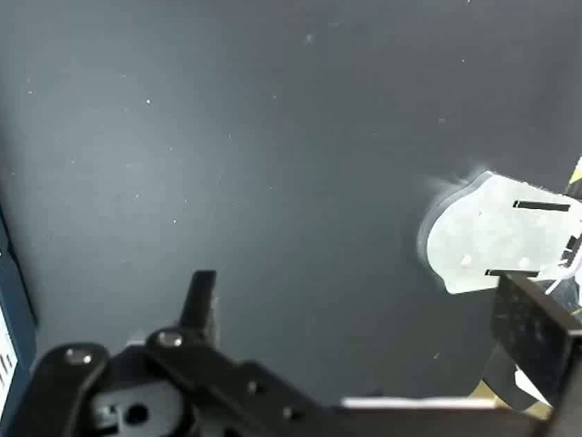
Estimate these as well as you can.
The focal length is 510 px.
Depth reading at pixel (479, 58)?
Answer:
66 cm.
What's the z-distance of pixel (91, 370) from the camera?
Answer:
10 cm.
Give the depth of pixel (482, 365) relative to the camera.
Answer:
92 cm.
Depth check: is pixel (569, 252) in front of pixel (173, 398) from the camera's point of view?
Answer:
Nope.
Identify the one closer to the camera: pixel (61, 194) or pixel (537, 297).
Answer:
Pixel (537, 297).
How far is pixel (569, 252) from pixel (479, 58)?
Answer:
41 cm.
